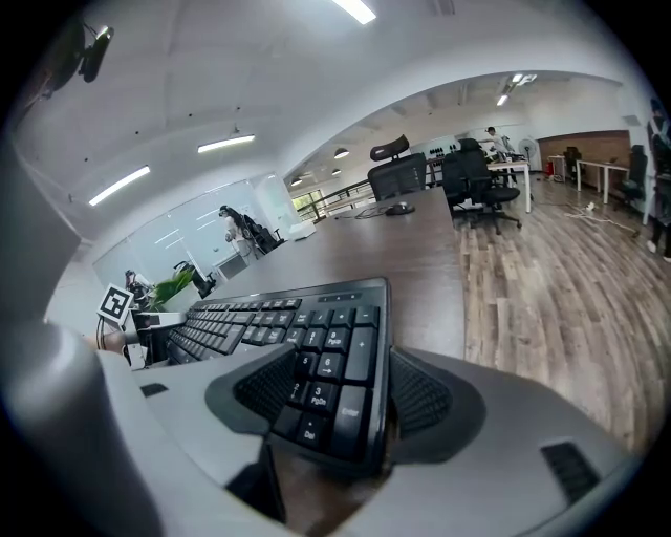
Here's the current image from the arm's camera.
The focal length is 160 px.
Q: Depth to the surface at column 403, row 298, please. Report lengths in metres.
A: The surface at column 403, row 298 sits about 0.16 m away.
Q: What distance is the surface at column 295, row 154 from the camera at (metres)?
A: Around 3.49 m.
Q: Compute the norm of the vector from the surface at column 476, row 314 to the surface at column 295, row 154. Report lengths in metres.
A: I get 4.67 m.
Q: Of the surface at column 195, row 234 and the surface at column 476, row 314, which is a longer way from the camera?
A: The surface at column 195, row 234 is the more distant one.
Q: What's the z-distance of the surface at column 238, row 152 from the camera (metres)?
A: The depth is 3.21 m.
Q: If you measured from the camera, would the surface at column 218, row 211 or the surface at column 480, row 317 be closer?
A: Pretty sure it's the surface at column 480, row 317.
Q: How much distance lies between the surface at column 480, row 317 and the surface at column 403, row 298, point to point (metres)?
A: My estimate is 1.04 m.
